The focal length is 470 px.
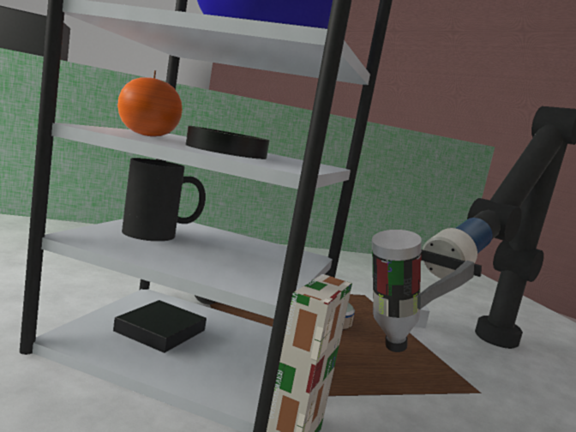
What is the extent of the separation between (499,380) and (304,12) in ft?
2.088

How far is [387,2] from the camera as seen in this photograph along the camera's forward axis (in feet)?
2.120

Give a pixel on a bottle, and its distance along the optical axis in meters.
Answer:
(396, 285), 0.586 meters

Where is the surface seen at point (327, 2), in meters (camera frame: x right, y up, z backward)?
(0.045, 0.249, -0.543)

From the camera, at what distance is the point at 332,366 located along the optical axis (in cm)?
51.8

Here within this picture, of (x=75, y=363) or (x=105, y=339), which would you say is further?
(x=105, y=339)

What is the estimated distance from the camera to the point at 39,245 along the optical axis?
56.4cm

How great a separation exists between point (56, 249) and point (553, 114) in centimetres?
84.4

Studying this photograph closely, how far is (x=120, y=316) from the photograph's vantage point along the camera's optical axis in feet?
2.146

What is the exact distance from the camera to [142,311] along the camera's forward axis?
0.683 meters

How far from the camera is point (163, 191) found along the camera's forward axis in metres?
0.624

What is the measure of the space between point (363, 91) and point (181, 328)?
1.392 feet

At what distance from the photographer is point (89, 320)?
67.5cm

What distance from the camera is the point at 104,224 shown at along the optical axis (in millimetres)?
675

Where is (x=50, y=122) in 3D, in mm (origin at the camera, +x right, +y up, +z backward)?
(-274, 108, -537)

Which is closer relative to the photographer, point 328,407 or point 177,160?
point 177,160

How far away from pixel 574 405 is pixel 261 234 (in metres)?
0.864

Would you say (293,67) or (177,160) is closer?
(177,160)

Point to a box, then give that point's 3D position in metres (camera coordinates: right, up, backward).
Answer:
[309, 355], at (0.020, -0.134, -0.448)
